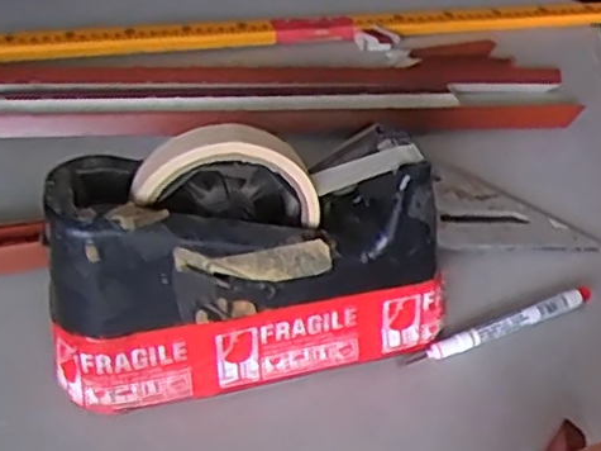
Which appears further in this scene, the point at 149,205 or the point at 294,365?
the point at 294,365

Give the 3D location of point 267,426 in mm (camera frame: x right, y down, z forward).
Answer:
(-17, 101, 404)

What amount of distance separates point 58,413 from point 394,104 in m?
0.357

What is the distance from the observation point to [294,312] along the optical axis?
0.405 m

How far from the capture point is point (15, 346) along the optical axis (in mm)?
428

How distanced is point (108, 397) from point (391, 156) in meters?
0.184

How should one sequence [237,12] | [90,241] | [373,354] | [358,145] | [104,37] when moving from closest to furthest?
1. [90,241]
2. [373,354]
3. [358,145]
4. [104,37]
5. [237,12]

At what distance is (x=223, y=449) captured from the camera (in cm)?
39.2

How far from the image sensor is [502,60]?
0.700 metres

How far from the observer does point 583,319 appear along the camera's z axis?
0.472 meters

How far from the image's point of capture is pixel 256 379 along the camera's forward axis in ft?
1.372

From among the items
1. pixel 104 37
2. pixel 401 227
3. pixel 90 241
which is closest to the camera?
pixel 90 241

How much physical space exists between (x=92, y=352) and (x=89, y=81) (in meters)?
0.320

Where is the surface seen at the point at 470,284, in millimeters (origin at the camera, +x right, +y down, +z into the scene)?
(104, 36, 494)

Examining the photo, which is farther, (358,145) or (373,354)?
(358,145)

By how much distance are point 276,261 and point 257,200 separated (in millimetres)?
37

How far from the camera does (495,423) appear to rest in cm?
41.5

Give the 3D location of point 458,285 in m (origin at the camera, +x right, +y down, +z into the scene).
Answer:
(0.097, 0.037, 0.492)

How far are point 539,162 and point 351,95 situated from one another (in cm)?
15.4

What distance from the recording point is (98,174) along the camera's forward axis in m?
0.395

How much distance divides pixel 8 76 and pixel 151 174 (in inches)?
13.20

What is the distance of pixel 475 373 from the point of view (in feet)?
1.445
